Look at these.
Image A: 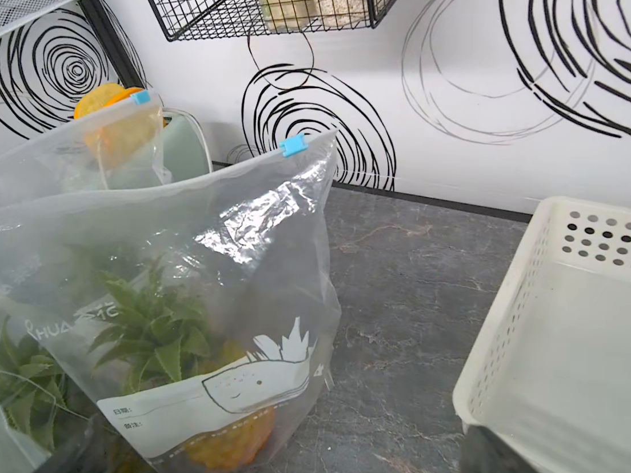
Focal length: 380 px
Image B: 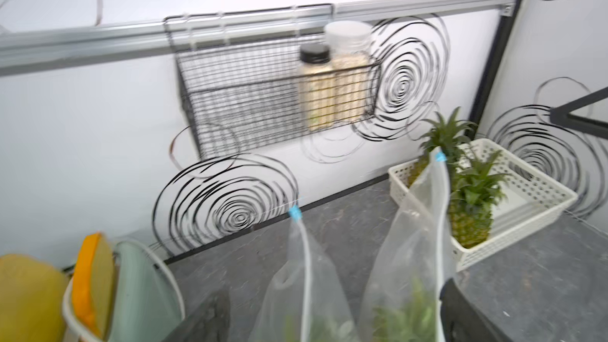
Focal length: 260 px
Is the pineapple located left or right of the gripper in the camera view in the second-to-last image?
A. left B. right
A.
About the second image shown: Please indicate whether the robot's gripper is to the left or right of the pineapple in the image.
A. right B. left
B.
